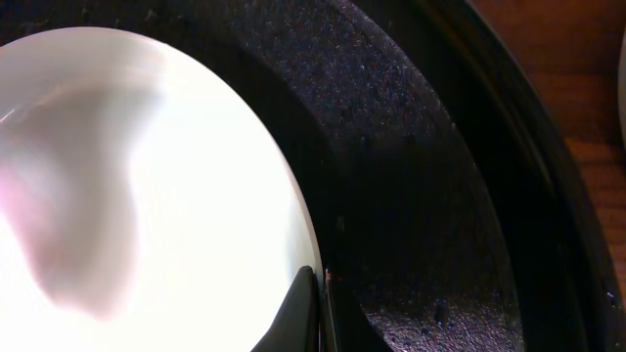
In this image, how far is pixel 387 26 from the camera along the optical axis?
0.10 meters

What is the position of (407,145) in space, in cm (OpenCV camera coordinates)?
(3.0, -0.9, 10.0)

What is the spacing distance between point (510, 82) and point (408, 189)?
43mm

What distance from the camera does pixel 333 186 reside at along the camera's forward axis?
4.11 inches

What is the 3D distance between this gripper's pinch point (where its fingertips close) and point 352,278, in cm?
1.7

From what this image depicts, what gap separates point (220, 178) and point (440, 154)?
0.239ft

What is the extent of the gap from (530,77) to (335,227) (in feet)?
0.26

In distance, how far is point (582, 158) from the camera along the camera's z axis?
0.10 m

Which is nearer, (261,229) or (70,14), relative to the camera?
(261,229)

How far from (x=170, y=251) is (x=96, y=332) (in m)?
0.05

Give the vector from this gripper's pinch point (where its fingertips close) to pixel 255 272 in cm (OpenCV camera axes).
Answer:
(-1.8, -0.2, 1.3)

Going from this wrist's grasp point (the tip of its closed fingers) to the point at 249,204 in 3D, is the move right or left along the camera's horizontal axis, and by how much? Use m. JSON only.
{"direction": "left", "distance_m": 0.020}

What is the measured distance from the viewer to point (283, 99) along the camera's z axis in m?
0.11

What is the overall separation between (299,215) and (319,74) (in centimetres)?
4.7

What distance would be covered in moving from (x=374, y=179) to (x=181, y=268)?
0.08 metres

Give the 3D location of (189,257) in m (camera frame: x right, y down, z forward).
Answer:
(-0.044, 0.030, 0.114)

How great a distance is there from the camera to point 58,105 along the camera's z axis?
127 millimetres

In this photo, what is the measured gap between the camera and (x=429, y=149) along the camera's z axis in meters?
0.10

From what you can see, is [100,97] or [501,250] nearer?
[501,250]

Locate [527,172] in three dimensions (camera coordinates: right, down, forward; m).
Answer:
(0.064, -0.001, 0.092)

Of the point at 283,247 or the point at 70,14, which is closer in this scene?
the point at 283,247

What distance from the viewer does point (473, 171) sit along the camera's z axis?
95 mm

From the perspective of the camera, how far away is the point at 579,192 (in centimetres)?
9.2

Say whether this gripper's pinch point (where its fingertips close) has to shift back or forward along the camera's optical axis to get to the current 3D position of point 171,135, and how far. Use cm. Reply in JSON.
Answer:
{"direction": "forward", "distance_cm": 2.0}

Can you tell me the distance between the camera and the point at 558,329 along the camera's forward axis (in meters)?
0.09
